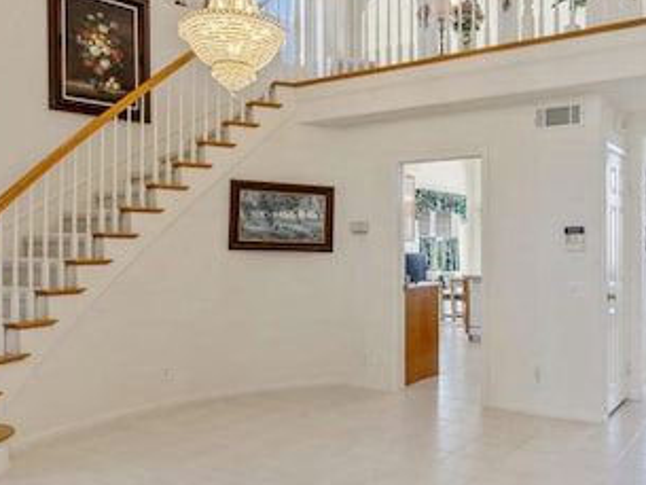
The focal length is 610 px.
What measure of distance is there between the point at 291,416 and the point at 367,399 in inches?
32.4

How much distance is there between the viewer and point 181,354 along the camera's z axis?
215 inches

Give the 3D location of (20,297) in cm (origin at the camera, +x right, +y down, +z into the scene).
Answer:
(-210, 38, 474)

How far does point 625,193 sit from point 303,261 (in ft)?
10.3

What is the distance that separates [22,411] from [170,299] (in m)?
1.31

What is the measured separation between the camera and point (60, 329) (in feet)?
15.4

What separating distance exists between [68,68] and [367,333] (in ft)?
12.0

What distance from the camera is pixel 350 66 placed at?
6490 millimetres

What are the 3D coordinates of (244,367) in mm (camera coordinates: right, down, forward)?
(-674, 1142, 5826)

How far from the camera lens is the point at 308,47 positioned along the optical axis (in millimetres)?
6322

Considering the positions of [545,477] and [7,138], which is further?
[7,138]

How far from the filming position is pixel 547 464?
3784 millimetres

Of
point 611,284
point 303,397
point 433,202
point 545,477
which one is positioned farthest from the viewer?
point 433,202

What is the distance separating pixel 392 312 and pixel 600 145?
2.49 meters

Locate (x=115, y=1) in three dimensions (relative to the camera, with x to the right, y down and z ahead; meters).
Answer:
(-1.92, -2.30, 6.11)

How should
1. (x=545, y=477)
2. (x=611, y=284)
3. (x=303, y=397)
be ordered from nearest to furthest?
(x=545, y=477), (x=611, y=284), (x=303, y=397)

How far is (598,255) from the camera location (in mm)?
4576

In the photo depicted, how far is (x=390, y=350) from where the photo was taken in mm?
5915

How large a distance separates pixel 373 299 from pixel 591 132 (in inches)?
103

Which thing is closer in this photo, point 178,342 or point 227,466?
point 227,466

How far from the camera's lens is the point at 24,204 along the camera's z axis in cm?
553

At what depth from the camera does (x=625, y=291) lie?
17.5ft

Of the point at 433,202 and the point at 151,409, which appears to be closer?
the point at 151,409
